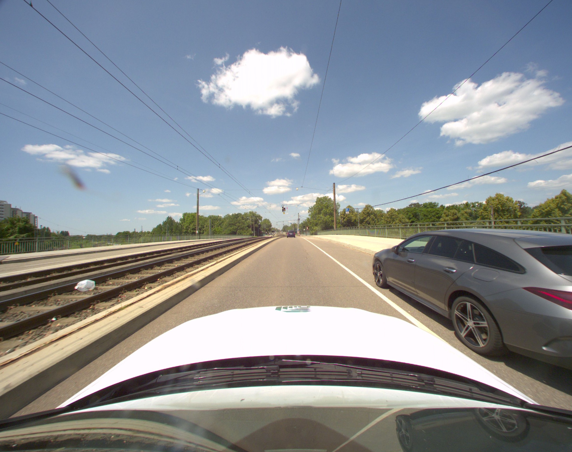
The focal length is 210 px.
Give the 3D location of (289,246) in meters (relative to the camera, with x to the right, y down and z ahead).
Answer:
(-0.08, 1.75, 17.76)

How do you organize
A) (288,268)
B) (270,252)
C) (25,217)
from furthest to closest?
(25,217) → (270,252) → (288,268)

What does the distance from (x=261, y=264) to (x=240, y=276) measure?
7.47 feet

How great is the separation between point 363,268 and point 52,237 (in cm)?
2578

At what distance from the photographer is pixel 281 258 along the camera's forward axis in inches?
412

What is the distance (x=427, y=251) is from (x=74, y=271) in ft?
31.5

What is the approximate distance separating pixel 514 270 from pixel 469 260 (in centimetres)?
54

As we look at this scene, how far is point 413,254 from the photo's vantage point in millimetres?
3925

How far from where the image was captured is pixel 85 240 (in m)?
21.6

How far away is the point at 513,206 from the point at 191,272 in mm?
76250

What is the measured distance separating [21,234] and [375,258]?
88.1 m

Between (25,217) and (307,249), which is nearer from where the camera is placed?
(307,249)

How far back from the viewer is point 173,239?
3749 cm

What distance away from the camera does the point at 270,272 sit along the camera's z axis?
290 inches

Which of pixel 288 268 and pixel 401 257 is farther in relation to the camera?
pixel 288 268

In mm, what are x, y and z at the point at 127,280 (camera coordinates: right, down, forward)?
(-4505, 1535, 5950)

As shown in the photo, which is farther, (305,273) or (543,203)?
(543,203)

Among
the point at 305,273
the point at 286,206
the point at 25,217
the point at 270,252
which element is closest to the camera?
the point at 305,273

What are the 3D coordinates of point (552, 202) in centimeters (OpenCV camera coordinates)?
(5979, -487, 4865)

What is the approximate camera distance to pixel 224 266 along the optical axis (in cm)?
756

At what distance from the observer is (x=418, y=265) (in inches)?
146

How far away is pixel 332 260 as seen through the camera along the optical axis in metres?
9.67

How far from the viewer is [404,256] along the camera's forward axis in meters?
4.12
